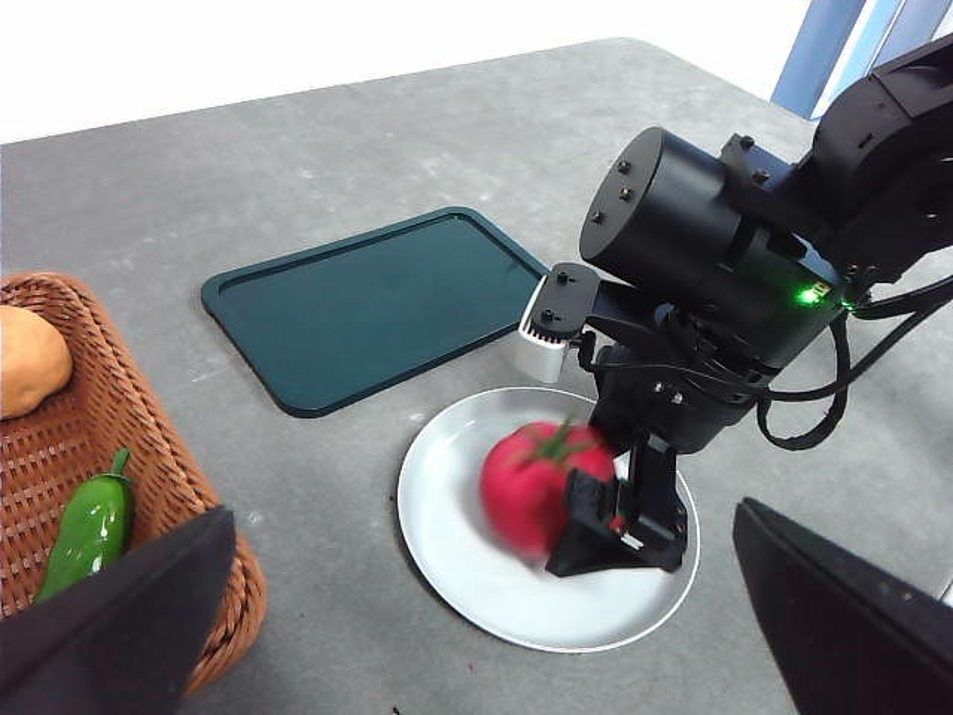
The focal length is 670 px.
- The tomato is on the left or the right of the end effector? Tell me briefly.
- The tomato? right.
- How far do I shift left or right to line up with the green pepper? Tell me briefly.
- For the green pepper: 19.6 centimetres to the left.
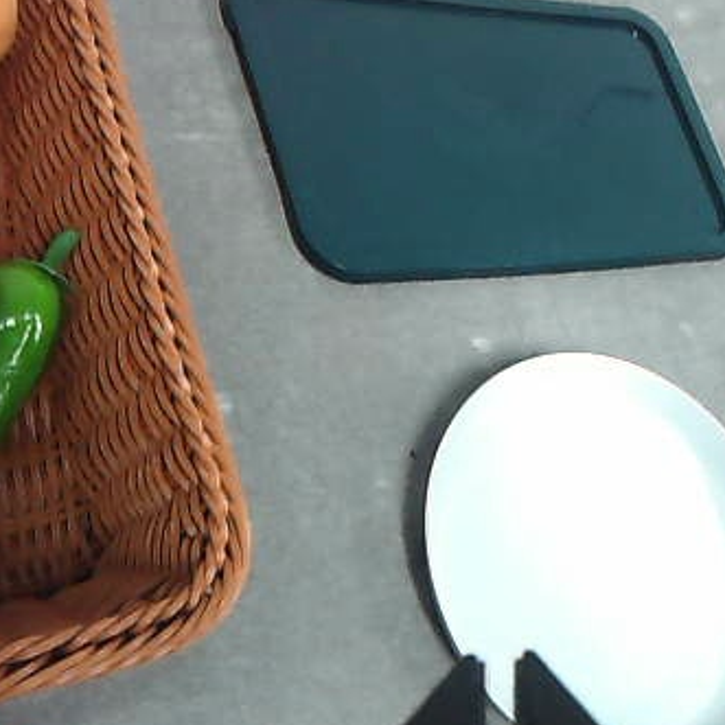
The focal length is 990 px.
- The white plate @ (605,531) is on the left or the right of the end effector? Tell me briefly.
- The white plate? right.
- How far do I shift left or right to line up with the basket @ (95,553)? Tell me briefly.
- For the basket: 13.7 centimetres to the left.
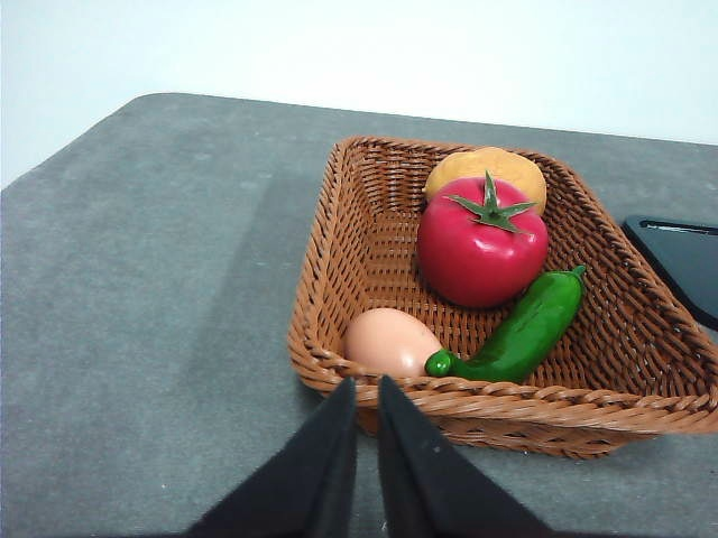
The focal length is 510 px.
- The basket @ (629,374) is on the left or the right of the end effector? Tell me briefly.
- The basket? right.
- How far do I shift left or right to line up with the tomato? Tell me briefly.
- For the tomato: 6.5 centimetres to the right.
